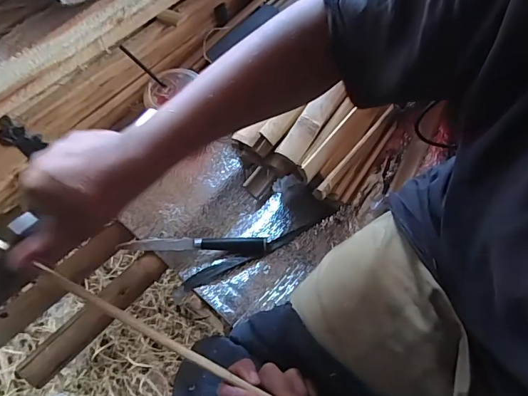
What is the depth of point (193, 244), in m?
0.605
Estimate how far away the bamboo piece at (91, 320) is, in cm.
58.4
